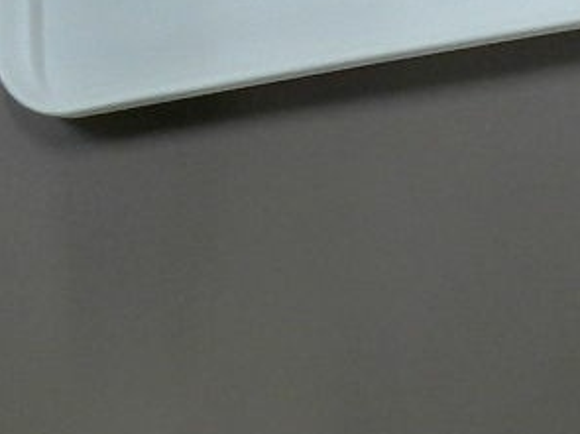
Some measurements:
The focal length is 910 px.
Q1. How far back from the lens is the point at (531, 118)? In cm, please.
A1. approx. 31 centimetres

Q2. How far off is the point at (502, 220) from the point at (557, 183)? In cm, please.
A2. approx. 2 centimetres

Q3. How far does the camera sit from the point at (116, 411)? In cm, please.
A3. approx. 34 centimetres

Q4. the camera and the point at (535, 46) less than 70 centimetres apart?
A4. yep

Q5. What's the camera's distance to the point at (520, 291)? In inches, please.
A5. approx. 12 inches

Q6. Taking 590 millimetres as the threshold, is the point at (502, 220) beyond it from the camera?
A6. nope

